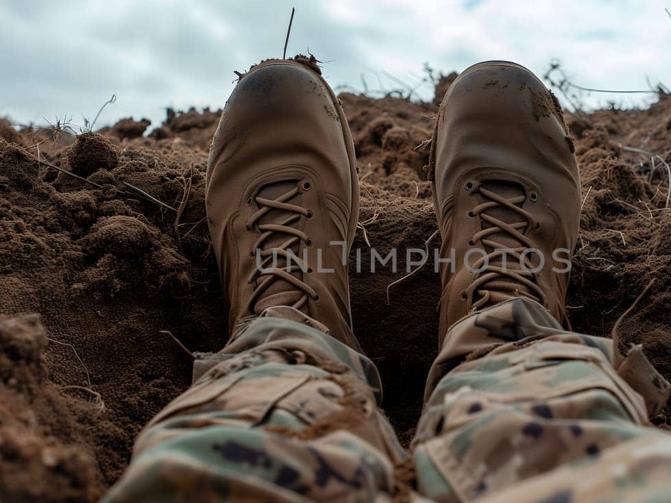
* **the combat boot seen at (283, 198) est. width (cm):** 11.7
